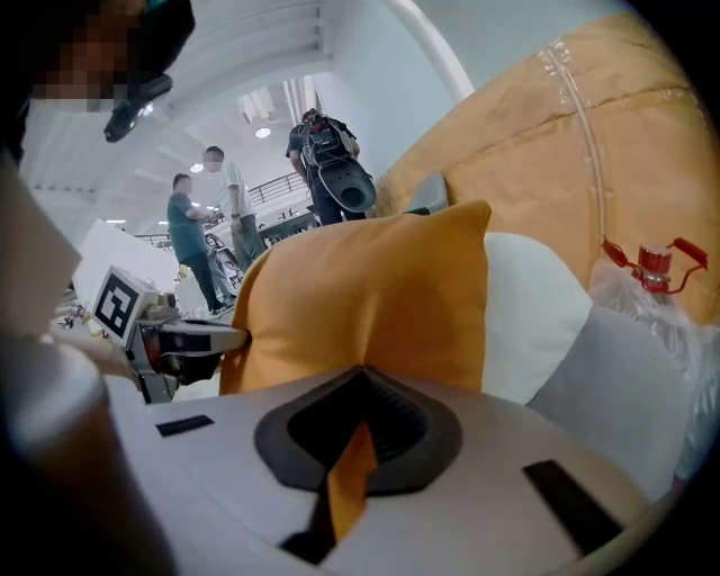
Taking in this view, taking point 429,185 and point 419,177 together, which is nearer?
point 429,185

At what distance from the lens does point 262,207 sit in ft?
20.67

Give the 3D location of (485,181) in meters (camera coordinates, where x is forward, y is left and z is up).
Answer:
(0.496, -0.459, 0.373)

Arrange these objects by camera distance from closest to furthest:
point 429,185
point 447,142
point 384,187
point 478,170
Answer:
point 478,170 → point 447,142 → point 429,185 → point 384,187

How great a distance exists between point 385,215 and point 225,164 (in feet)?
5.42

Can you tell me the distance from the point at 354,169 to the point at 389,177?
0.972ft

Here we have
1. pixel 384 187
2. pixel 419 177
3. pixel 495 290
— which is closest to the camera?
pixel 495 290

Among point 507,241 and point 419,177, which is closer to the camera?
point 507,241

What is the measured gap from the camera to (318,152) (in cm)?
102.0

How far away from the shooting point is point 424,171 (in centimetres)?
79.7

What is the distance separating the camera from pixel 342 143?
1.00 meters

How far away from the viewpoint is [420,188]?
846mm

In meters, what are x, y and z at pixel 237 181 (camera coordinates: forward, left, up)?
(1.277, 1.206, 0.965)

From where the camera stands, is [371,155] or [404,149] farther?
[371,155]

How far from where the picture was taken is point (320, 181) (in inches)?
44.14

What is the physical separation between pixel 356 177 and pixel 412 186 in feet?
1.27

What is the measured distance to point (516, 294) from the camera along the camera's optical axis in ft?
0.56

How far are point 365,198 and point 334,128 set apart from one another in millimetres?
591

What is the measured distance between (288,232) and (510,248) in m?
2.43

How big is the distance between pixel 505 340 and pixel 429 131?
93.9 cm

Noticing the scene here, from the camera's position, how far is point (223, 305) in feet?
5.88

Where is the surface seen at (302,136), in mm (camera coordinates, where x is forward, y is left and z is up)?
(1017, 462, 1105)

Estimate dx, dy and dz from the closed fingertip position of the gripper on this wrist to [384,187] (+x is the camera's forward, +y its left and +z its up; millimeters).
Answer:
(1220, -190, 854)

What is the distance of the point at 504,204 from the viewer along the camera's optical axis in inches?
18.12

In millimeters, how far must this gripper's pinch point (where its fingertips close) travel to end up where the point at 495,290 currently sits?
206
